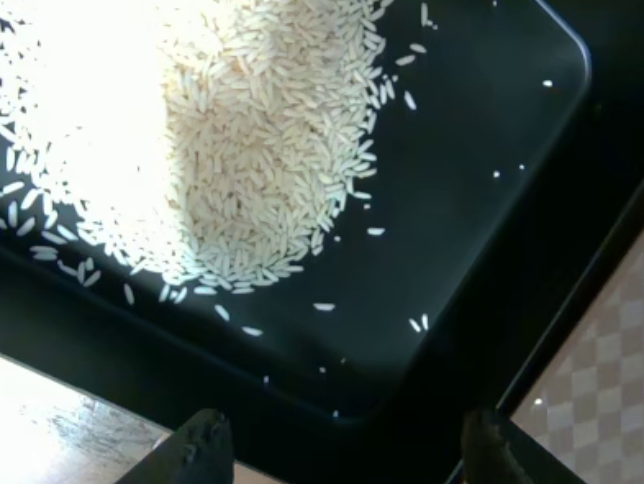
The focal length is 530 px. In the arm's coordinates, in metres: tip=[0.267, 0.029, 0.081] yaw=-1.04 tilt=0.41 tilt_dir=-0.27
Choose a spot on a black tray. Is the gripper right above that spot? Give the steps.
Black tray: at (487, 248)
Spot straight below the gripper: (259, 302)
Gap right in the image ≈ 0.086 m
Gap up in the image ≈ 0.016 m
Image right, in the arm's axes = (cos(yaw), sin(yaw)) = (cos(-1.04), sin(-1.04)) = (0.506, -0.862)
Image up, in the arm's axes = (-sin(yaw), cos(yaw)) = (0.862, 0.506)
Move = gap right × image right + gap up × image up = 0.086 × (0.506, -0.862) + 0.016 × (0.862, 0.506) = (0.057, -0.066) m
New position = tip + move = (0.267, 0.029) + (0.057, -0.066) = (0.324, -0.037) m
Length of the move = √(0.057² + (-0.066)²) = 0.087 m
Lined up (within 0.02 m)? 0.087 ≥ 0.02, so no
